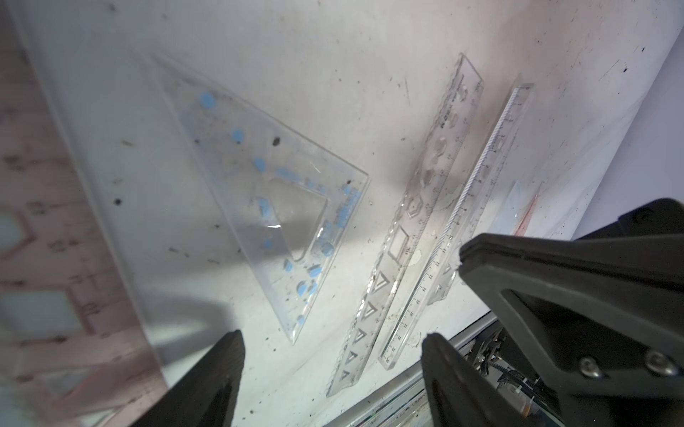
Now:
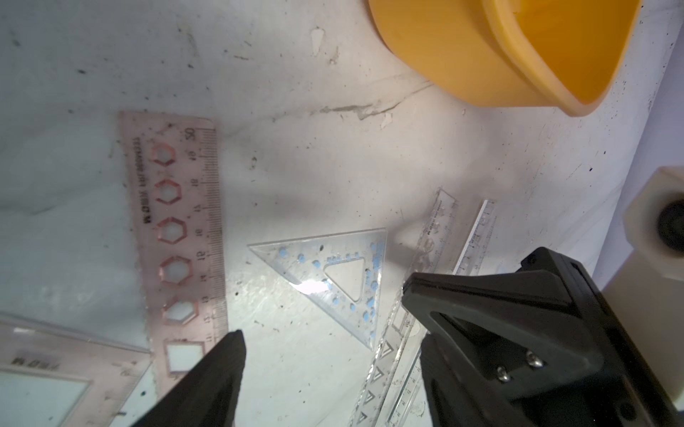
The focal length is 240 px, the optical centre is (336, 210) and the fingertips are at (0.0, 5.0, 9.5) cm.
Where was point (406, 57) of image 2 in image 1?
out of view
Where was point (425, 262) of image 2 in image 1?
[432, 170]
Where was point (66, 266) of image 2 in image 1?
out of view
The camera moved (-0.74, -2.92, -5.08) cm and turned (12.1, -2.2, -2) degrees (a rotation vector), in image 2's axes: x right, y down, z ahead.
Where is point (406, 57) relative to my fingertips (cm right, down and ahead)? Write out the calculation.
Same point in image 1: out of view, so can't triangulate
Estimated depth ~ 12.7 cm
Right of the camera ~ 3.7 cm
Down from the camera ~ -7.6 cm
Offset = (right, down, depth) - fingertips = (3.7, -7.6, 12.7) - (0.0, 5.0, 9.5) = (3.7, -12.6, 3.2) cm
Would closing now pinch that exact spot? no
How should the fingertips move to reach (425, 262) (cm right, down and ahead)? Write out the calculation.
Same point in image 1: (432, 170)
Lens distortion: small, but non-square pixels can throw off triangulation
Estimated depth ~ 19.3 cm
Right of the camera ~ 7.2 cm
Down from the camera ~ 3.9 cm
Offset = (right, down, depth) - fingertips = (7.2, 3.9, 19.3) - (0.0, 5.0, 9.5) = (7.2, -1.1, 9.8) cm
Would closing now pinch that exact spot? no
